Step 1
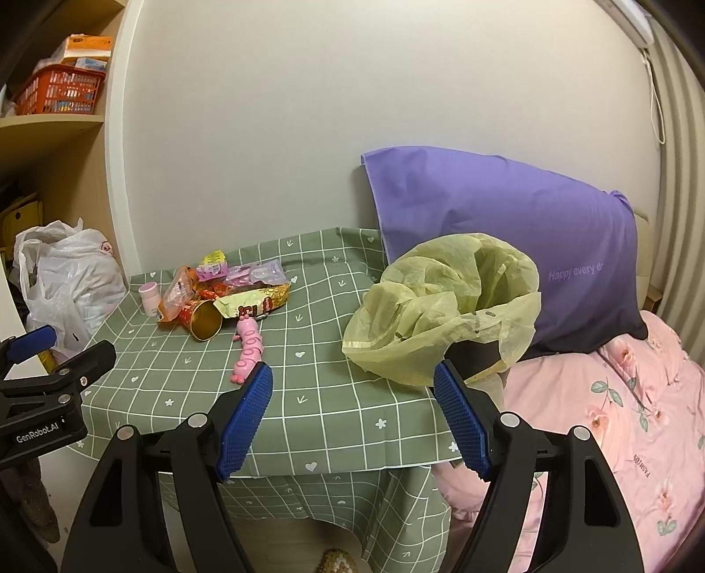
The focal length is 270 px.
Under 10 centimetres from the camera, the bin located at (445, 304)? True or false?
false
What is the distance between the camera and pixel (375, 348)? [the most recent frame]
33.2 centimetres
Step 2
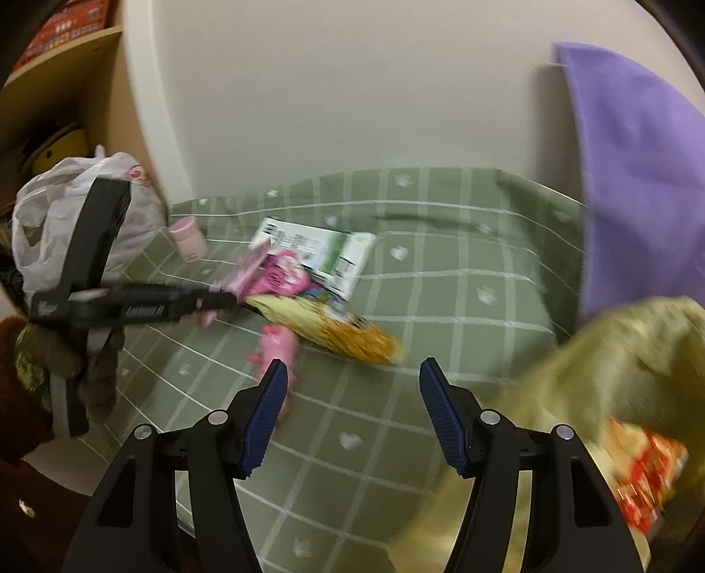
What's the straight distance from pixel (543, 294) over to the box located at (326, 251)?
24.8 centimetres
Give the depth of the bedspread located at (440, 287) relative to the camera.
24.7 centimetres
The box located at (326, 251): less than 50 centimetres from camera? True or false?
true
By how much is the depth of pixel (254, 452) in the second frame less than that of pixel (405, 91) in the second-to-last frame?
40.2 centimetres
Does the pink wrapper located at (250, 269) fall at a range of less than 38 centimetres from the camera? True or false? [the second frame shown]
true
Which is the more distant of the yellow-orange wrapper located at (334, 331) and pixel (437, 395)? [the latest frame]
the yellow-orange wrapper located at (334, 331)
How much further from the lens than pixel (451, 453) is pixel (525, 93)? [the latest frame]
11.2 centimetres
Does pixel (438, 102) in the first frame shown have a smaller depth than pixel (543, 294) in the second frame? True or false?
false
